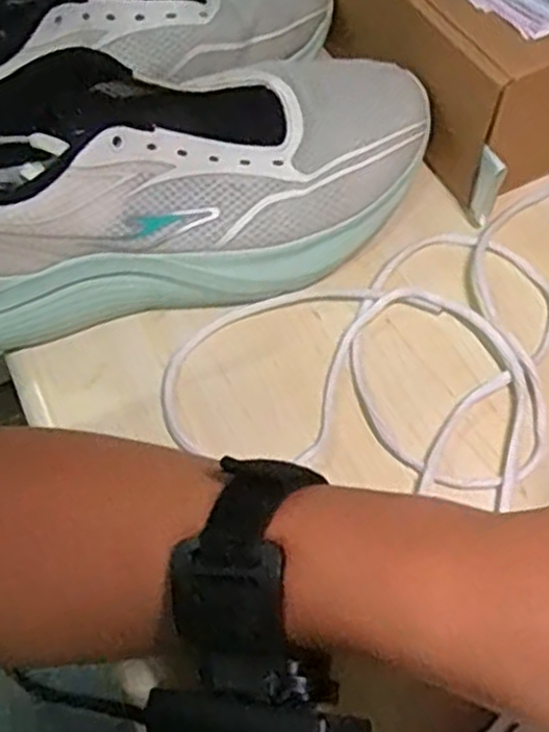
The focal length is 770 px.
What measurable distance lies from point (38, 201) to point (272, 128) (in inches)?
4.72

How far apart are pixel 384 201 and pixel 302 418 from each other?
11.8 centimetres

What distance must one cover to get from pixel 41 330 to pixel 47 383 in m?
0.03

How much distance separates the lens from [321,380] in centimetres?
36.6

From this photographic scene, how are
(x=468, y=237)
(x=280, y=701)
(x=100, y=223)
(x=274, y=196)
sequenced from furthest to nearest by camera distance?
(x=468, y=237) → (x=274, y=196) → (x=100, y=223) → (x=280, y=701)

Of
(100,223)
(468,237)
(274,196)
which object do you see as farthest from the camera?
(468,237)

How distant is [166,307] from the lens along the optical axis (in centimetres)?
38.1

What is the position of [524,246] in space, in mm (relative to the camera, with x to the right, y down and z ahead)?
(131, -64, 404)

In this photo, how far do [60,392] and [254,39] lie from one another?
218 millimetres

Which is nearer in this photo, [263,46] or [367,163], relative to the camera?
[367,163]

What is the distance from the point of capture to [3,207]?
0.31m

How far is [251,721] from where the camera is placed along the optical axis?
252mm

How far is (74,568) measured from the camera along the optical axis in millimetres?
255

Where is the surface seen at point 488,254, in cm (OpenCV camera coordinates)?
(11.0, -5.8, 39.5)

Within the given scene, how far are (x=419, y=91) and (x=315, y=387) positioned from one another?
0.537ft

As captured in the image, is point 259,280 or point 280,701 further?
point 259,280

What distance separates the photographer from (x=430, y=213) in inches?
16.36

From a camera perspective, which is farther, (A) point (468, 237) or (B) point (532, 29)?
(A) point (468, 237)

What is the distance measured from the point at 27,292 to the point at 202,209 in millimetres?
88

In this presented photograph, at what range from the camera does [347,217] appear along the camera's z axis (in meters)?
0.37

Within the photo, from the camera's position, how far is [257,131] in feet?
1.19

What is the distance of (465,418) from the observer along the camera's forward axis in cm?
35.5

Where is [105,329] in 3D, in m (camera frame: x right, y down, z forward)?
(-0.085, -0.019, 0.384)
